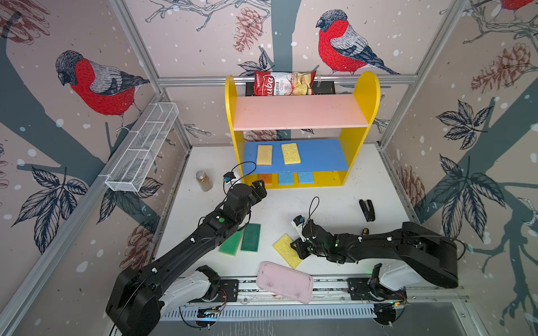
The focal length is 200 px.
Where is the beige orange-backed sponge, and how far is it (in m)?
(264, 157), 0.962 m
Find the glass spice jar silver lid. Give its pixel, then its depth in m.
(206, 184), 0.980 m
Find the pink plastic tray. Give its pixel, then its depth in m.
(276, 279), 0.749 m
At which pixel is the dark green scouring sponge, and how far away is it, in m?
(251, 234), 0.869 m
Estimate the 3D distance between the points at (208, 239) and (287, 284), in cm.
39.2
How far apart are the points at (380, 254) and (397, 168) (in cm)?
76.3
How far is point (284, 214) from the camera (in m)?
0.952
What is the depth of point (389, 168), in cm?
117.5
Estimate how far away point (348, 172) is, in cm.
96.1
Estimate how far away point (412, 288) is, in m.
0.761
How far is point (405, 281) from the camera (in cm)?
55.1
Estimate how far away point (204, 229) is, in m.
0.546
